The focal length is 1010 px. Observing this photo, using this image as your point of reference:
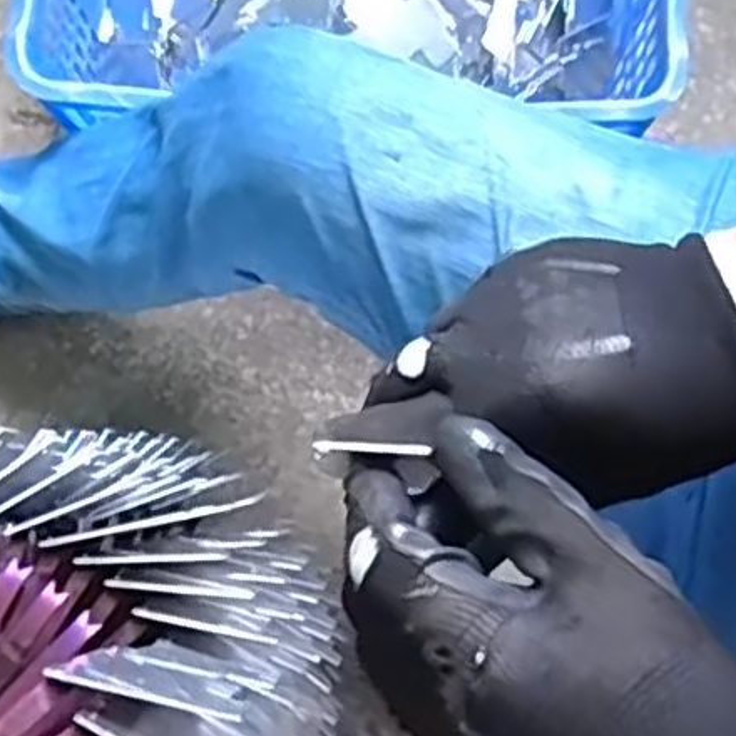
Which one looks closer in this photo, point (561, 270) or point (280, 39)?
point (561, 270)

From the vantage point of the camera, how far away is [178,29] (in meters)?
0.82

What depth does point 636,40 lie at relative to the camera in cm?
76.3

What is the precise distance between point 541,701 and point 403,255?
0.27m

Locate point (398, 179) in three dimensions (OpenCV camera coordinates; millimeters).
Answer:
(16, -97, 509)

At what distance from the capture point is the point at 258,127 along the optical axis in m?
0.52

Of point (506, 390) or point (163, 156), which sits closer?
point (506, 390)

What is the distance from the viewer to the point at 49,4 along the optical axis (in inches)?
28.05

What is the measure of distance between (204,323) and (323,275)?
0.36 metres

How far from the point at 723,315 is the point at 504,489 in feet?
0.31

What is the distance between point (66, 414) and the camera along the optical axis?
887 mm

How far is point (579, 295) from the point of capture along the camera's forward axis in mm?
349

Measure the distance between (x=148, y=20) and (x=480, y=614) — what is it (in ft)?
2.18

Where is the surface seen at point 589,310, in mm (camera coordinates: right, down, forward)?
(75, -20, 346)

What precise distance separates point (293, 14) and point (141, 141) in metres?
0.26

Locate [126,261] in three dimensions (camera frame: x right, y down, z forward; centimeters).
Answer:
(-15.6, -6.9, 64.3)

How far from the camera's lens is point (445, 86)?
0.52 metres

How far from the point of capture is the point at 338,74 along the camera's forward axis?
1.701 ft

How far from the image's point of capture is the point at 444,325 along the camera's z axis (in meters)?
0.38

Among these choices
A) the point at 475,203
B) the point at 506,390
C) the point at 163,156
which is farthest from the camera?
the point at 163,156

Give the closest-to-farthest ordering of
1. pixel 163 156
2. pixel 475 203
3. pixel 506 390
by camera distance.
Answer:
pixel 506 390 < pixel 475 203 < pixel 163 156

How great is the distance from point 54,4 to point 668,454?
579mm

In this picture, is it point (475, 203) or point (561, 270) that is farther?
point (475, 203)
